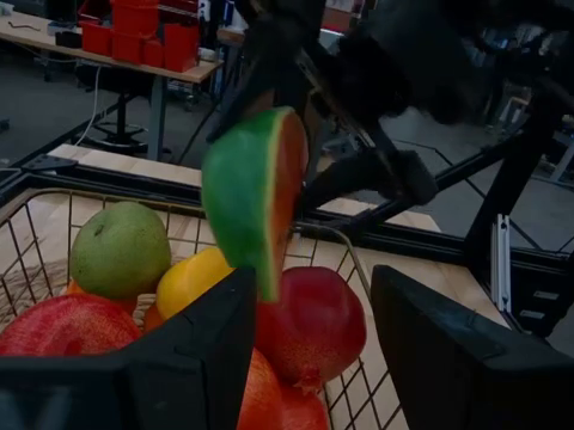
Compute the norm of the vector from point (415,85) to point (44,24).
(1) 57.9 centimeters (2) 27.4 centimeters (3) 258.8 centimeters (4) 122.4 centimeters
3
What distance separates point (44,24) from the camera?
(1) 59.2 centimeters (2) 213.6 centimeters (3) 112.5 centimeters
2
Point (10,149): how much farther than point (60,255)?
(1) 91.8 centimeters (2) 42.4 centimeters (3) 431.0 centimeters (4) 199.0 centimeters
4
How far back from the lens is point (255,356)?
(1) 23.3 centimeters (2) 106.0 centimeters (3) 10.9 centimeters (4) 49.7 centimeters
1
